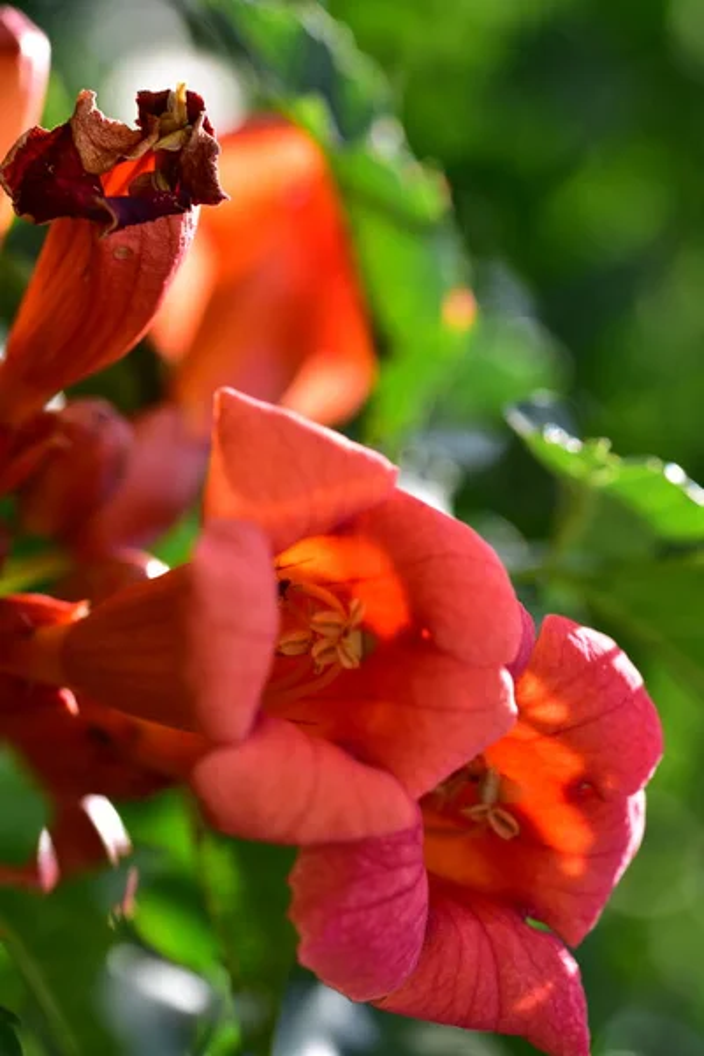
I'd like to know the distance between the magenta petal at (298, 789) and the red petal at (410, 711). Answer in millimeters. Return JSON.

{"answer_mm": 27}

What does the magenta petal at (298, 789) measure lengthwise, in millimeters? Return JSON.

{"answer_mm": 24}

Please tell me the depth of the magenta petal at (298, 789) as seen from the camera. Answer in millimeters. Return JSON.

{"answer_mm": 275}

